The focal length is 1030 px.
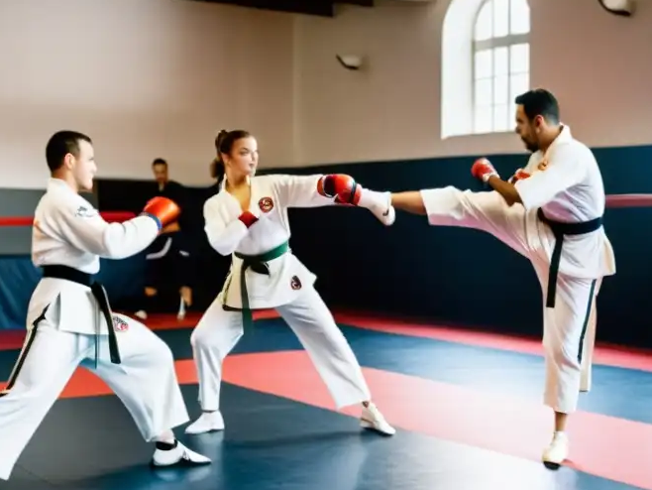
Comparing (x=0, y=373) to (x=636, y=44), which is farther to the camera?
(x=636, y=44)

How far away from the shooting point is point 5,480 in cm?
354

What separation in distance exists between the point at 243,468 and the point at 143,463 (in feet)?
1.27

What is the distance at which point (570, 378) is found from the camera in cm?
378

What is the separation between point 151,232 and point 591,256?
160cm

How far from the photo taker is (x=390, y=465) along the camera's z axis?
3744 mm

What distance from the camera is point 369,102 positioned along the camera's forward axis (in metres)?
10.6

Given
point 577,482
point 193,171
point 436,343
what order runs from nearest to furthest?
point 577,482 → point 436,343 → point 193,171

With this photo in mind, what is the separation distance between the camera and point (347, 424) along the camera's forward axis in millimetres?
4513

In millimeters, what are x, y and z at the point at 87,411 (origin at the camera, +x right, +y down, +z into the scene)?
(-1116, 778, 4809)

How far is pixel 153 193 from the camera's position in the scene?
10568mm

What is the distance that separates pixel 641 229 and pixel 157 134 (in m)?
5.56

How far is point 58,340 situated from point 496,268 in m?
5.70

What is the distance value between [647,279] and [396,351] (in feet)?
6.08

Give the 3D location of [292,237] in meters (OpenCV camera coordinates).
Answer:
(-0.35, -0.08, 10.75)

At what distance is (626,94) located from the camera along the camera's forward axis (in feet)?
25.9

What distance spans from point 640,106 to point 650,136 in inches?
9.9

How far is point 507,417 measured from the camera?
4.70 meters

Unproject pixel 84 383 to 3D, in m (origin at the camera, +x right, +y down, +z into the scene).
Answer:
(-1.33, 0.76, 5.67)

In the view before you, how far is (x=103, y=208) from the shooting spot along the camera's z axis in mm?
10566

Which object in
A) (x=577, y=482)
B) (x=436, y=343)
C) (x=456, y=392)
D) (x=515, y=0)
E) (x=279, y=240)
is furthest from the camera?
(x=515, y=0)

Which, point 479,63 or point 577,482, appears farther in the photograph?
point 479,63

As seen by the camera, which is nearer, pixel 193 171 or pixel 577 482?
pixel 577 482
